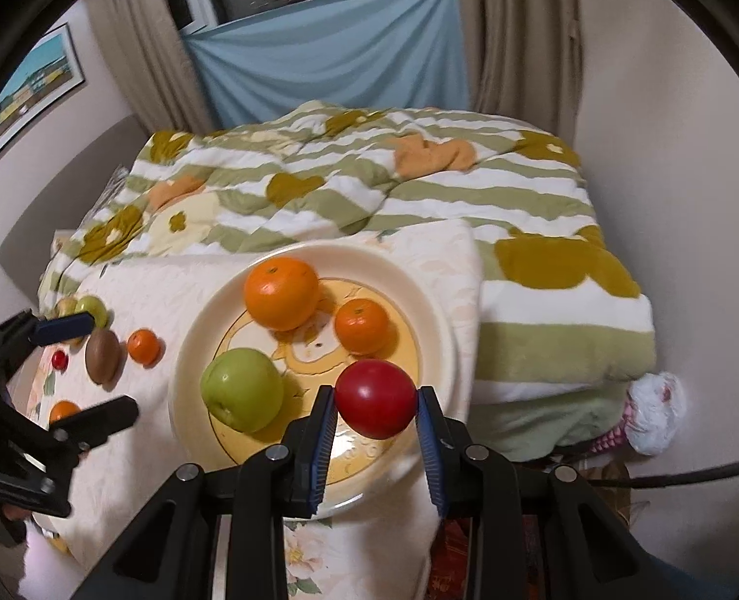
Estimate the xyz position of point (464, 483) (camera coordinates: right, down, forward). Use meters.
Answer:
(0.025, 0.047, 0.064)

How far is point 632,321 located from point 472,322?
26.8 cm

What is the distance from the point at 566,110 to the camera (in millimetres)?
780

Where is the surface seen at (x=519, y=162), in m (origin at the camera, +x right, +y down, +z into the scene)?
(0.384, -0.362, 0.649)

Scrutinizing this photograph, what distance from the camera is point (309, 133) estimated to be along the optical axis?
92.6 centimetres

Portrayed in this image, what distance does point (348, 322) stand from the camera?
0.614 feet

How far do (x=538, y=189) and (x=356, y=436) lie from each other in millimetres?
645

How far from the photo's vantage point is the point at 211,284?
287 mm

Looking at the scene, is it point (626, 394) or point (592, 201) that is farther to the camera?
point (592, 201)

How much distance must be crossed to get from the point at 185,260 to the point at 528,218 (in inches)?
23.47

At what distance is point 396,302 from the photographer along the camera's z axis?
21.6cm

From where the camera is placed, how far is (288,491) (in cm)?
6.3

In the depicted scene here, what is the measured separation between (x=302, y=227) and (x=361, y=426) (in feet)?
1.550

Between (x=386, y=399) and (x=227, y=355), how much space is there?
0.363ft

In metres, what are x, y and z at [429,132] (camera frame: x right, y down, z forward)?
(0.180, -0.512, 0.801)

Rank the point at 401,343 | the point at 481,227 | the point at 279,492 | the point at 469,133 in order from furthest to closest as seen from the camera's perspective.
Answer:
the point at 469,133 > the point at 481,227 > the point at 401,343 > the point at 279,492

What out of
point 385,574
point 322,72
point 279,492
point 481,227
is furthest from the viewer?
point 322,72

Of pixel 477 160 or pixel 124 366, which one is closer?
pixel 124 366

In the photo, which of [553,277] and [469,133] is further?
[469,133]

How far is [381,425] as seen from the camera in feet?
0.343

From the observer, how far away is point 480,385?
34.9 centimetres

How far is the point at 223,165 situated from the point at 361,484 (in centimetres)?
99.9

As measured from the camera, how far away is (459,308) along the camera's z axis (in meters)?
0.207
